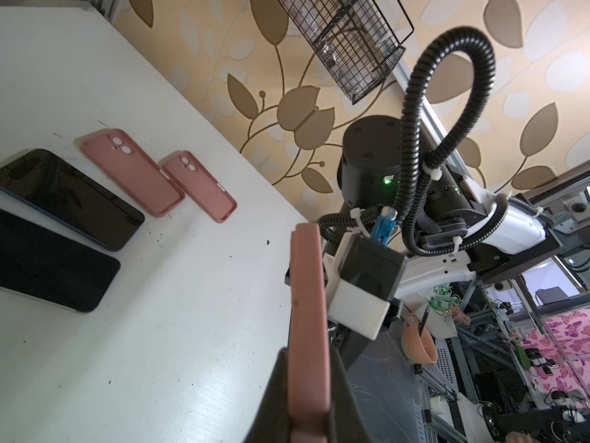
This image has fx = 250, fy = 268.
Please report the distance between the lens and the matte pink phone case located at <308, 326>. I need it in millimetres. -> 76 millimetres
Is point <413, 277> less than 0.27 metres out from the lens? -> no
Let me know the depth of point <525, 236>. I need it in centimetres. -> 32.2 centimetres
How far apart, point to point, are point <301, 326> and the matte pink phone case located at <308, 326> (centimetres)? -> 0.2 centimetres
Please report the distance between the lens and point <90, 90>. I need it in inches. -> 17.5 inches
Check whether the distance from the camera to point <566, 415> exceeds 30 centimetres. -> yes
